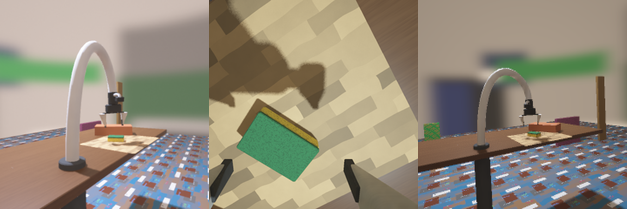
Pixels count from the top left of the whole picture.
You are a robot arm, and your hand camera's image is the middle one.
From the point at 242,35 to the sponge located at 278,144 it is 13.7 cm.
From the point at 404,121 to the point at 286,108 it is 15.4 cm.
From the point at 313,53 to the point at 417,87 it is 13.5 cm.
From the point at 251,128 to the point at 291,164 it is 6.7 cm.
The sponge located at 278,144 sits 20.4 cm from the camera.
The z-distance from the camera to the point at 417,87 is 22.2 cm.
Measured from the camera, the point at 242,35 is 19.6 cm away.
